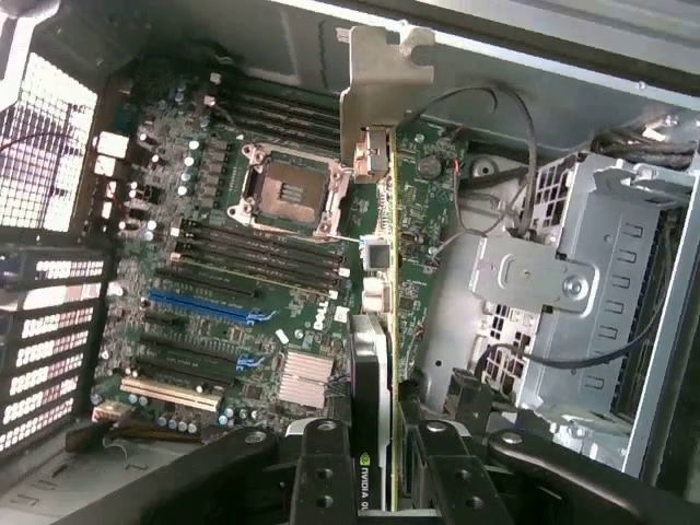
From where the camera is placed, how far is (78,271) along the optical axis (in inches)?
13.31

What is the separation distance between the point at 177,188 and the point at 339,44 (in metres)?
0.19

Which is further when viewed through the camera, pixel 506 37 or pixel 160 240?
pixel 160 240

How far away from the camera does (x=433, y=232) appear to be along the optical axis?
39.0 cm

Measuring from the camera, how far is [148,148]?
38.2 centimetres

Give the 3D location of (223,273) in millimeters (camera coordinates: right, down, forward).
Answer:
(-112, 5, 385)

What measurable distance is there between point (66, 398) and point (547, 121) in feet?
1.49

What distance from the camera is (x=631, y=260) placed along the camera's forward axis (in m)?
0.31

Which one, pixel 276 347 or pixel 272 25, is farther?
pixel 276 347

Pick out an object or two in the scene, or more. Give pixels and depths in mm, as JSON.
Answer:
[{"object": "silver drive cage", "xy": [570, 284], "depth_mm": 312}, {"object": "gpu", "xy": [373, 372], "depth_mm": 133}, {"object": "motherboard", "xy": [252, 272], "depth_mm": 383}]

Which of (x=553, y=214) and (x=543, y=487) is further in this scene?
(x=553, y=214)

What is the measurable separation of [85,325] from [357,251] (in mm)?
242

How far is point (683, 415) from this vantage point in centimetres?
24.5

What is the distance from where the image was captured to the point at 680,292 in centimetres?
24.6

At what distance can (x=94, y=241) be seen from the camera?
36.7 cm

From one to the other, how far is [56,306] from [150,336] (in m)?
0.08

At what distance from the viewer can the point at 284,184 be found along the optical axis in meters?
0.38

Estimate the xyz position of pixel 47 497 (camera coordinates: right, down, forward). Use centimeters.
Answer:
(-19.5, 14.9, 27.6)
